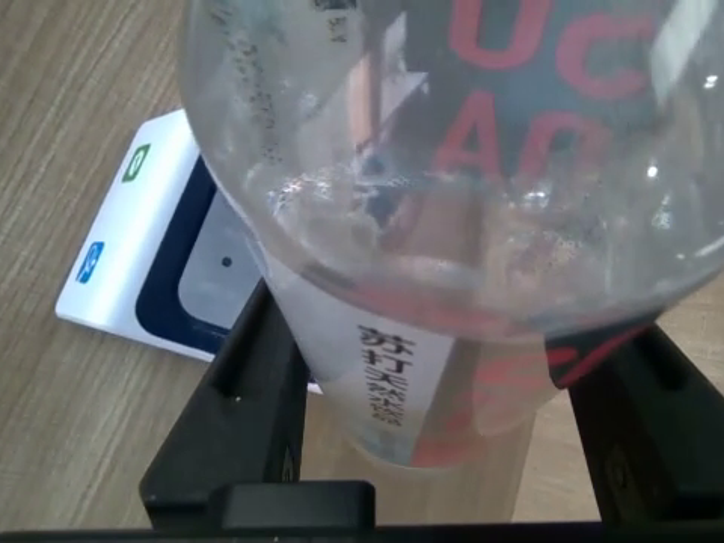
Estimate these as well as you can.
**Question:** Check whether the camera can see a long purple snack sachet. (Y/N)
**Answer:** N

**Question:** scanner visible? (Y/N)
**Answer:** Y

